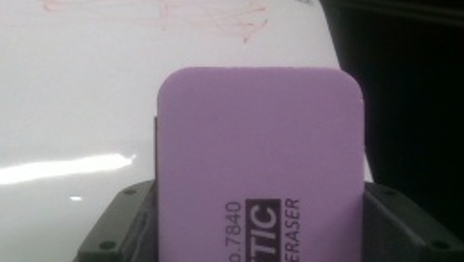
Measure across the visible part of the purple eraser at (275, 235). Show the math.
Real span ≈ 4.4 cm
Opposite edges: (159, 235), (360, 235)
Span in the image = 360 − 159 = 201 px
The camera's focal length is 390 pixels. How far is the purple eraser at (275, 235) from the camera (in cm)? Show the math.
Distance = focal length × real span / span in the image = 390 × 4.4 / 201 = 8.5 cm
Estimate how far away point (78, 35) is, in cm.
19.0
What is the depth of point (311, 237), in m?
0.09
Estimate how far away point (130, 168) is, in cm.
18.7
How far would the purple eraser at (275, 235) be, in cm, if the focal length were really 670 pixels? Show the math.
Distance = focal length × real span / span in the image = 670 × 4.4 / 201 = 14.7 cm
